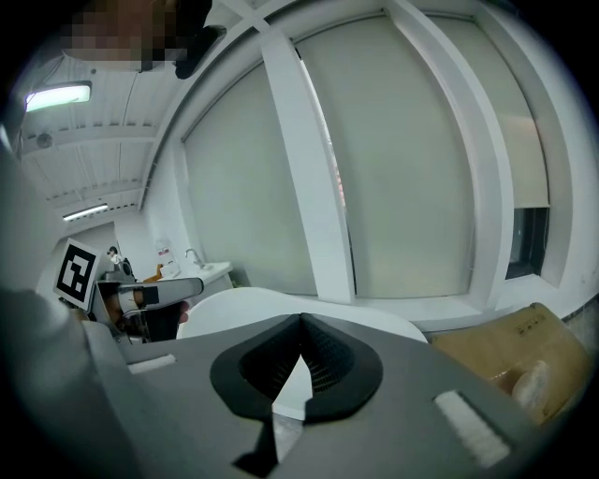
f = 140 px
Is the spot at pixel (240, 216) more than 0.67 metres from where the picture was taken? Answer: Yes.
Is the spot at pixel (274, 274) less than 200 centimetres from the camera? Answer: Yes.
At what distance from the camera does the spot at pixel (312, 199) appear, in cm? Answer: I'd say 72.7 centimetres.
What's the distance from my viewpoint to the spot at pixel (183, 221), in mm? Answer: Maybe 1511 millimetres.
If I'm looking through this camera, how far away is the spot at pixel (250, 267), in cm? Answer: Around 132.9 centimetres.
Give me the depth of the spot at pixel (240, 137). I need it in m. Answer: The depth is 1.005 metres.
